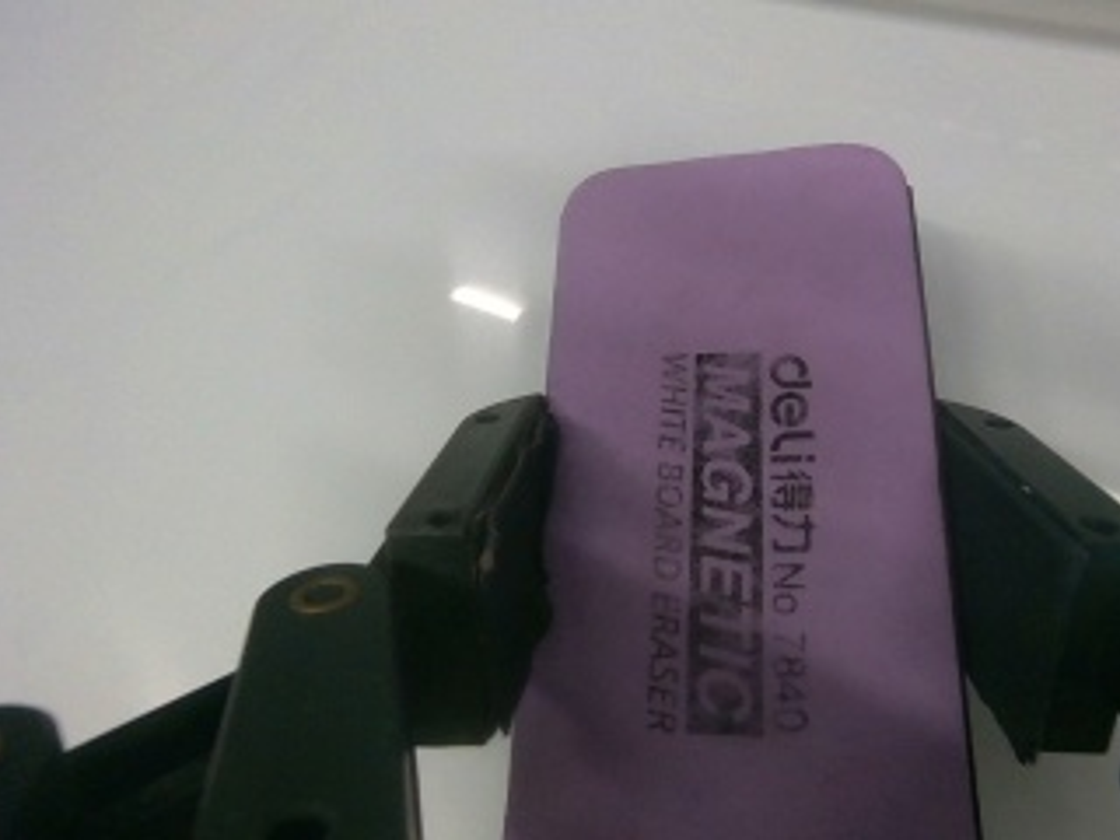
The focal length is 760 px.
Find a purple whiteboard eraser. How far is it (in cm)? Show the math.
Pixel: (743, 712)
Endpoints: (554, 493), (936, 493)
Size in pixels = 936 − 554 = 382 px
Actual size ≈ 4.2 cm
Distance from the camera = focal length × actual size ÷ size in pixels = 760 × 4.2 ÷ 382 = 8.4 cm
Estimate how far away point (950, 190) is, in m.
0.14
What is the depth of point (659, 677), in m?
0.08
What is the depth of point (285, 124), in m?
0.17
